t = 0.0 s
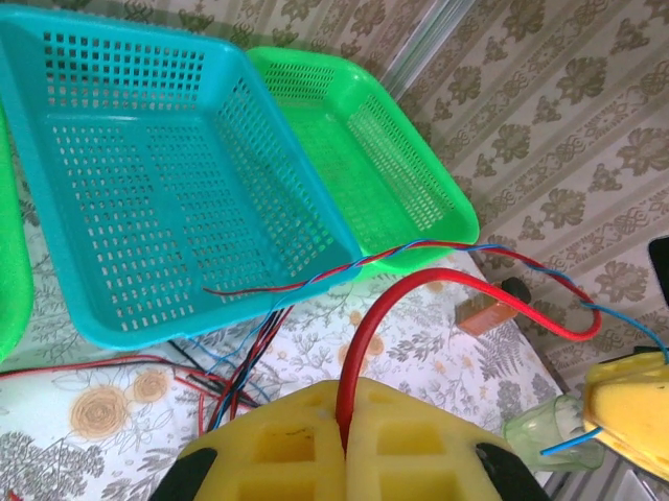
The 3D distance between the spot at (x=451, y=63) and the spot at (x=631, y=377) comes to 0.715 metres.
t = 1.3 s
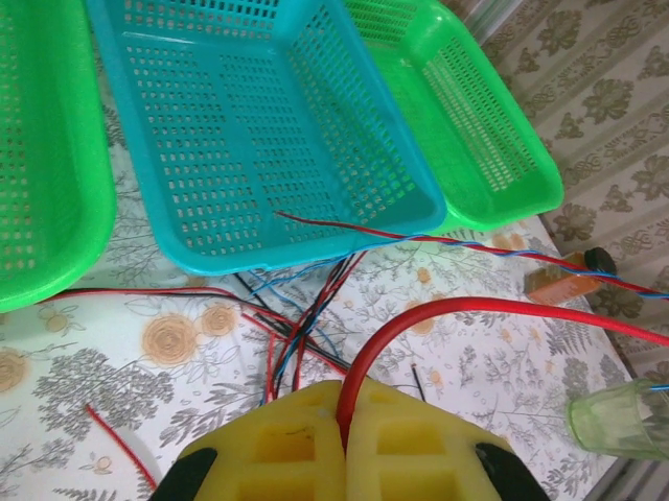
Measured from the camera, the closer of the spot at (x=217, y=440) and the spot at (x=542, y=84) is the spot at (x=217, y=440).
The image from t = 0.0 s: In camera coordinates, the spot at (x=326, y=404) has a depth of 0.079 metres.
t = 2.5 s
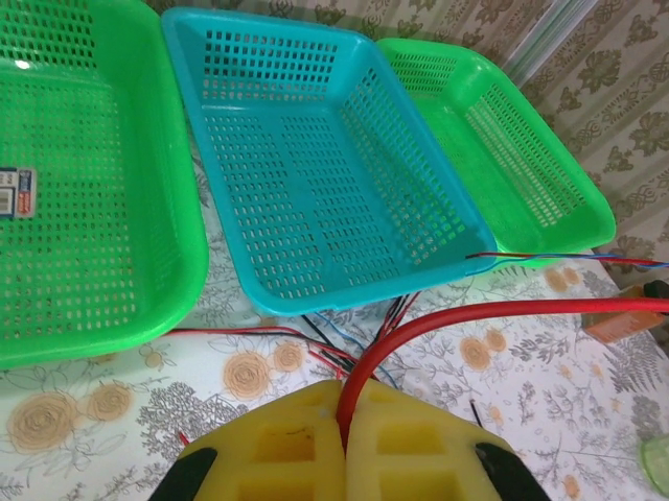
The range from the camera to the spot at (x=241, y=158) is 0.479 metres.
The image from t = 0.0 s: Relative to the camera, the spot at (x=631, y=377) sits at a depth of 0.165 metres.
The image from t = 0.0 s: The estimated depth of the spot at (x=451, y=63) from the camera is 0.751 metres.
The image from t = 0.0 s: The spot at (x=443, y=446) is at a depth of 0.064 metres.
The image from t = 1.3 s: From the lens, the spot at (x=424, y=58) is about 0.661 metres away.
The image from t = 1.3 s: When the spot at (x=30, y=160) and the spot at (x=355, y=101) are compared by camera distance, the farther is the spot at (x=355, y=101).
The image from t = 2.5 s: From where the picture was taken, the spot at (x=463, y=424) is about 0.070 metres away.
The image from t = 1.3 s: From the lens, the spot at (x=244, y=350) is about 0.345 metres away.
